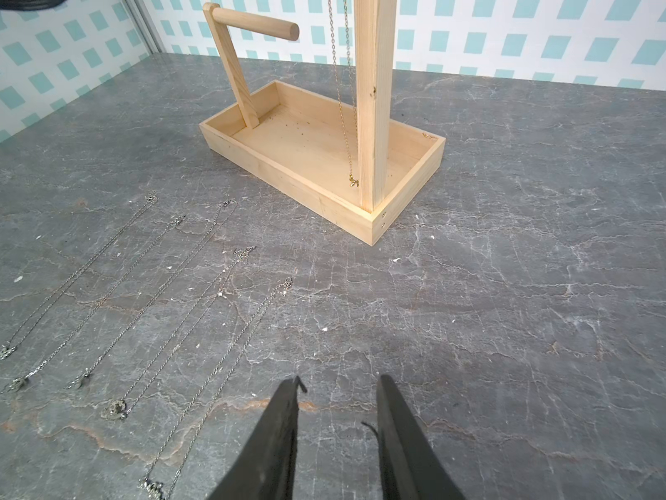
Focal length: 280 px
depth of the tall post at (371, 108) Approximately 20.2 centimeters.
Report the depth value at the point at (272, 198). Approximately 35.3 centimeters.
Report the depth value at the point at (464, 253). Approximately 27.8 centimeters.
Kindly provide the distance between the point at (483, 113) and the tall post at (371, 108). Approximately 31.2 centimeters.
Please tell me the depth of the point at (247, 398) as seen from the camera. Approximately 22.2 centimeters.
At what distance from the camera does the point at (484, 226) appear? Approximately 29.6 centimeters.
